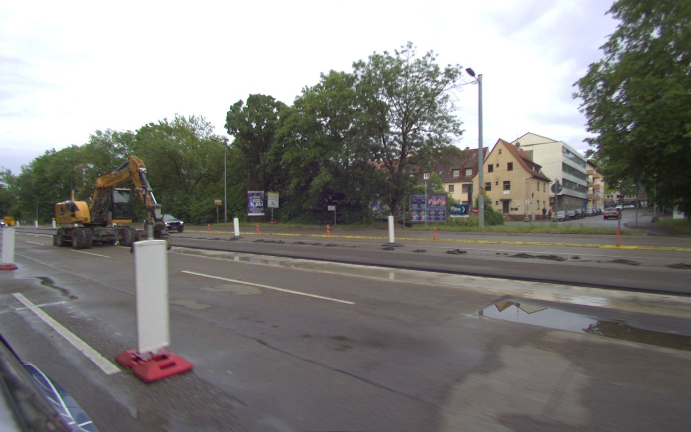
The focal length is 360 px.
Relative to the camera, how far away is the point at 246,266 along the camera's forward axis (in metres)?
10.7

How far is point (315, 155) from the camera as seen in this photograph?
3272cm

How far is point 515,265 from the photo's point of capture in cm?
957

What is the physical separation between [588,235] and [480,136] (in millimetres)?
8866

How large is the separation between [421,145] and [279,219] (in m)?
20.0

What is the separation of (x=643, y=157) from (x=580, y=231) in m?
18.1

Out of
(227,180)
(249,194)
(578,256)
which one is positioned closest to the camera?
(578,256)

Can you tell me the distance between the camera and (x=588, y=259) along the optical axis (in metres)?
10.2

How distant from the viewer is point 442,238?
2056 centimetres

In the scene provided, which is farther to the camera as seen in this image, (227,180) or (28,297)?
(227,180)

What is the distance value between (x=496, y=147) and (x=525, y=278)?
5386cm

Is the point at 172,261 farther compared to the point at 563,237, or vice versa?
the point at 563,237

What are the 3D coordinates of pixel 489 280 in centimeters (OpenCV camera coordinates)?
(338, 144, 812)

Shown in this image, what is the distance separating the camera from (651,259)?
998 cm

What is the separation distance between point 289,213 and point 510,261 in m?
29.2

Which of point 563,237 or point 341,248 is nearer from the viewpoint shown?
point 341,248

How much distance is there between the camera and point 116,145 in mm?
67859

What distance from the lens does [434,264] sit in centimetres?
1026

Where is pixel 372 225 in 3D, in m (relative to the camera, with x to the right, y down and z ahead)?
(3.01, 1.00, 33.45)

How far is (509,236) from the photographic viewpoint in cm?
2065

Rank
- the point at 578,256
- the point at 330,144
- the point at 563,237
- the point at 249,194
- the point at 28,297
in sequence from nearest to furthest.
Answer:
the point at 28,297, the point at 578,256, the point at 563,237, the point at 330,144, the point at 249,194

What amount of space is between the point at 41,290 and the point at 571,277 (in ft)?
38.2

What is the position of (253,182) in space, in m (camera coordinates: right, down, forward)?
(-11.51, -4.23, 47.94)
